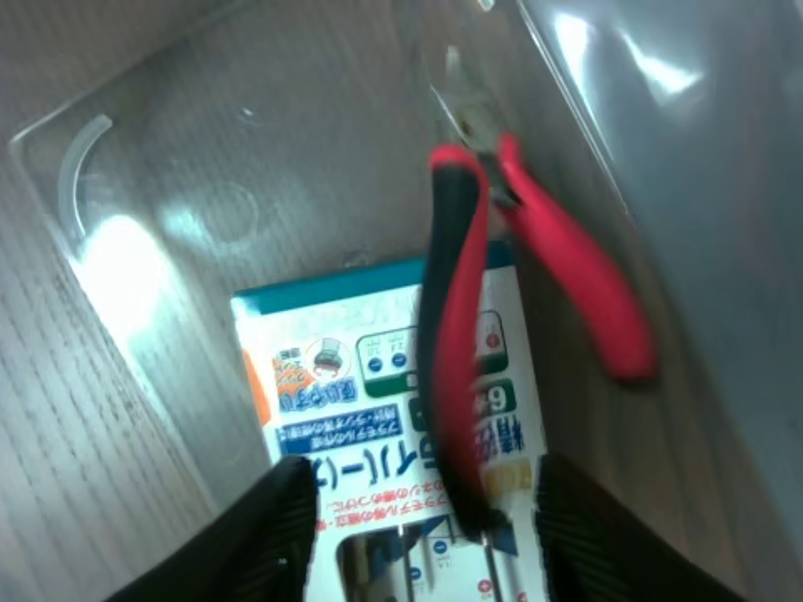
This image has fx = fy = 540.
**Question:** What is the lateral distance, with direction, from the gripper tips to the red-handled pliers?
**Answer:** 1.7 cm to the right.

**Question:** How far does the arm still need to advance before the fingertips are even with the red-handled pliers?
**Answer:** 8.2 cm.

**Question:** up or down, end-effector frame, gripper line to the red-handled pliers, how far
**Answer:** 4.0 cm up.

